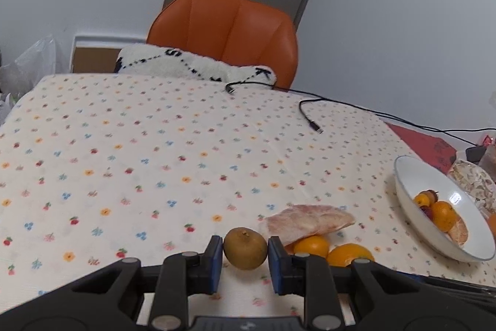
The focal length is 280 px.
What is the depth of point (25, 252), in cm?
13.4
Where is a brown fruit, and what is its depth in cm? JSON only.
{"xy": [244, 246], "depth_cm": 14.5}
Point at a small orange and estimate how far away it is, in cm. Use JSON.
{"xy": [314, 245], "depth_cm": 19.9}
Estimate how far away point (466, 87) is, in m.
0.734
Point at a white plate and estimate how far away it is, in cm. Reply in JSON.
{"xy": [415, 176], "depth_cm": 36.8}
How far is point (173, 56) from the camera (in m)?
0.705
